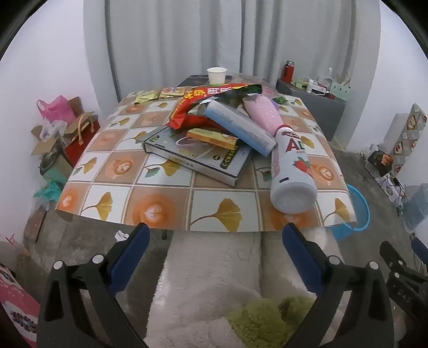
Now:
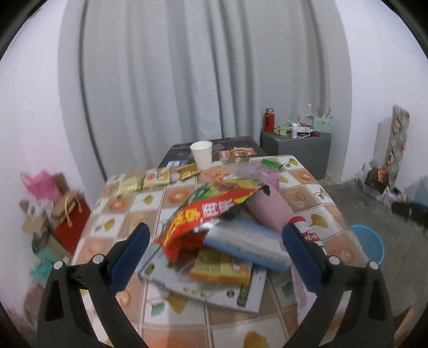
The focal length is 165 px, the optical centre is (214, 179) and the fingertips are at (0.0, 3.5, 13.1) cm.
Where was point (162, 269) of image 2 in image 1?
[165, 138]
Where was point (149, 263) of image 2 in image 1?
[155, 135]
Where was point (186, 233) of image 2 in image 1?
[192, 105]
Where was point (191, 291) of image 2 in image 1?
[185, 152]
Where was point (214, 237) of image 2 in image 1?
[212, 109]
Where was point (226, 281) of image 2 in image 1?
[215, 144]
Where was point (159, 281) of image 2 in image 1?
[160, 146]
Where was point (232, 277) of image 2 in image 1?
[221, 140]
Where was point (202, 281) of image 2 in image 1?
[195, 142]
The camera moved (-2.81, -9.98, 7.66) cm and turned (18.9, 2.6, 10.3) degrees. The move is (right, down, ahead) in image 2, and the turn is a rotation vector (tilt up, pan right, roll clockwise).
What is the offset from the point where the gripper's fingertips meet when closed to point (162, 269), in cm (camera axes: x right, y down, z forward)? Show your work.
Match in image 1: (165, 138)
Lens distortion: too large to triangulate
Depth ≈ 21.7 cm
Right of the camera ≈ -7.9 cm
Down from the camera ≈ 13.8 cm
Offset = (right, down, depth) - fingertips = (-7.9, 13.8, 21.7) - (0.0, 3.5, 13.1) = (-7.9, 10.3, 8.6) cm
Would the fingertips close on that exact spot? no
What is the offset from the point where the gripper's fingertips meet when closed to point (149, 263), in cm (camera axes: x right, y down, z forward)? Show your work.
Match in image 1: (155, 135)
Lens distortion: too large to triangulate
Depth ≈ 22.6 cm
Right of the camera ≈ -10.3 cm
Down from the camera ≈ 13.5 cm
Offset = (right, down, depth) - fingertips = (-10.3, 13.5, 22.6) - (0.0, 3.5, 13.1) = (-10.3, 10.0, 9.5) cm
Would the fingertips close on that exact spot? no
